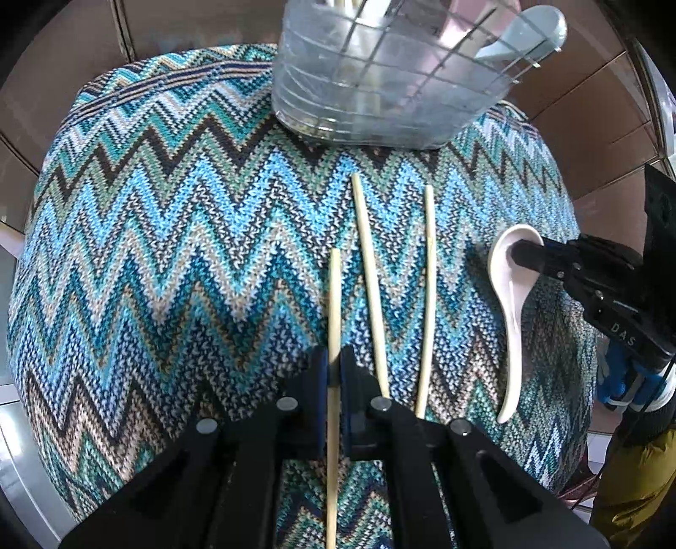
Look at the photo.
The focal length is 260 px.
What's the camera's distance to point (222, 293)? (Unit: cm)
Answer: It's 12.0 cm away.
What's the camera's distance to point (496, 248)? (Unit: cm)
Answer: It's 13.9 cm away.
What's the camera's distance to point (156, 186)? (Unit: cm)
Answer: It's 11.7 cm away.
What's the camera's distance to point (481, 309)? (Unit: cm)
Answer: It's 15.9 cm away.
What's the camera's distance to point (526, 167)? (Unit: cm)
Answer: It's 21.1 cm away.
